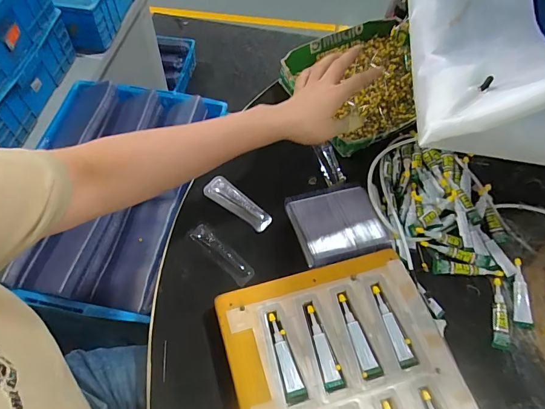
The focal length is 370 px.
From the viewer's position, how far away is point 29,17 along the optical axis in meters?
0.666

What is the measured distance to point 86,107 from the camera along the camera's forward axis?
2.520 ft

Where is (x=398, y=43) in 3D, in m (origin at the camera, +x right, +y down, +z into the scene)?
(0.207, -0.269, 0.635)

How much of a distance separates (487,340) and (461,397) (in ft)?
0.320

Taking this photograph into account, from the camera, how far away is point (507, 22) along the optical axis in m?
0.425

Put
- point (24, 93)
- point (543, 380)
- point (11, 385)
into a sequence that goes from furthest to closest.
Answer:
1. point (24, 93)
2. point (543, 380)
3. point (11, 385)

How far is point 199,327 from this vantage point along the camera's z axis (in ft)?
1.383

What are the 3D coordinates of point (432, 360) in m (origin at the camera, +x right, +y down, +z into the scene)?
(0.165, 0.162, 0.399)

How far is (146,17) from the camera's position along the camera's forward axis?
1.048 m

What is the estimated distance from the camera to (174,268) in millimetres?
458

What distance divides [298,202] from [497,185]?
0.299 m

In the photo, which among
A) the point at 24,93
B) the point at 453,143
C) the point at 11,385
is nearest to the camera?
the point at 11,385

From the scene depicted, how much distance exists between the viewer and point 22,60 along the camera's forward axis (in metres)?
0.665

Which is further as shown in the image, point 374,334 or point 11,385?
point 374,334

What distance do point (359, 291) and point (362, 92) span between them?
0.320m

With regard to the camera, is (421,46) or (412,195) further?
(412,195)

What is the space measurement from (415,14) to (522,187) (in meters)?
0.300

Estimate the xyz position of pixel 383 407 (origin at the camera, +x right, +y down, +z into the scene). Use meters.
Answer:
(0.108, 0.200, 0.373)

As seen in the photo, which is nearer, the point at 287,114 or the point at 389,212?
the point at 287,114

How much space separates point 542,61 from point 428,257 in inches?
9.49

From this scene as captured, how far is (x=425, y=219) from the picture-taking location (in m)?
0.501

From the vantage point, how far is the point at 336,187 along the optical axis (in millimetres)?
510

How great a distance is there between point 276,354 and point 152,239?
0.326 m
